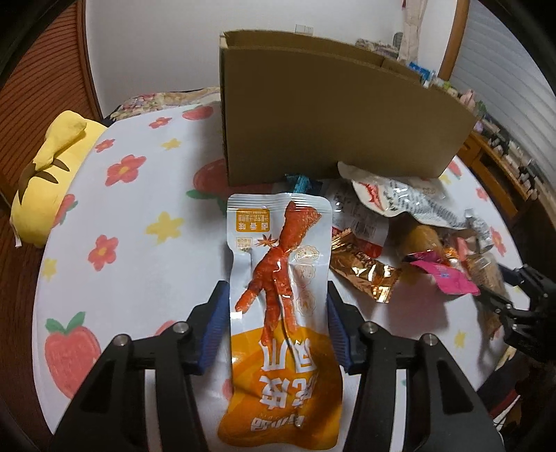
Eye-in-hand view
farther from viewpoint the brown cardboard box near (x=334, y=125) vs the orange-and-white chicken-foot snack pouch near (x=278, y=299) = The brown cardboard box
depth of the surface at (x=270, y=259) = 12.0 cm
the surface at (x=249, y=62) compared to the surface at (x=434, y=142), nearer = The surface at (x=249, y=62)
